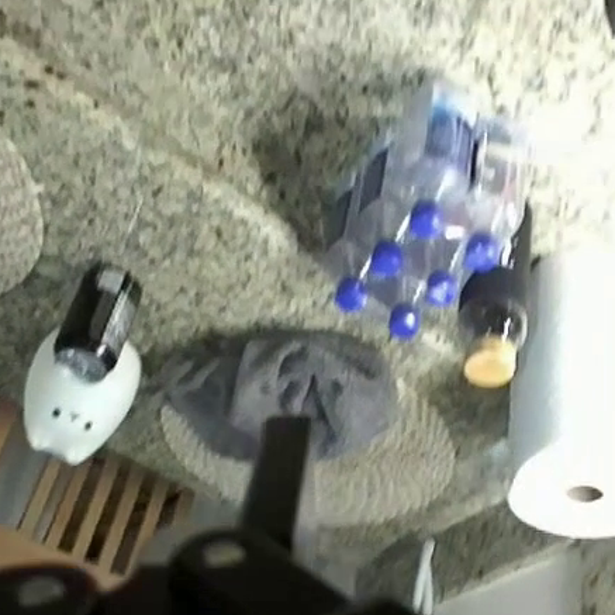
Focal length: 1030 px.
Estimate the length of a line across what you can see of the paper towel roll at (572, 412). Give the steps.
Physical span ≈ 32.6 cm
Endpoints: (572, 251), (572, 536)
Apparent span = 536 − 251 = 285 px
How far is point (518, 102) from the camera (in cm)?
103.0
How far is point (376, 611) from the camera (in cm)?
9.8
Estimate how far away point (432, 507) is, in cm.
142.9
